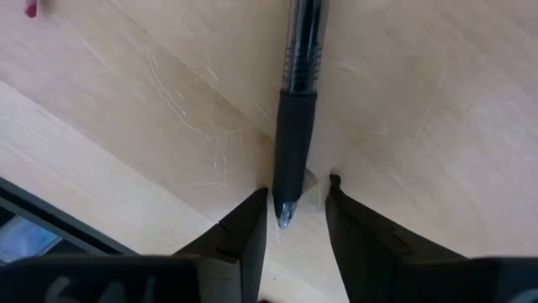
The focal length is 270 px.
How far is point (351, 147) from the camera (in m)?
0.096
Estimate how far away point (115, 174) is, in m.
0.109
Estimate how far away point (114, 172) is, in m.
0.108
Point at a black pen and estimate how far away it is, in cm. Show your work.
Position in the image: (284, 183)
Edges: (278, 111), (314, 115)
Span in pixels = sqrt((314 - 278)^2 + (115 - 111)^2) = 36 px
Actual span: about 1.2 cm
Distance = focal length * actual span / span in pixels = 270 * 1.2 / 36 = 9.0 cm
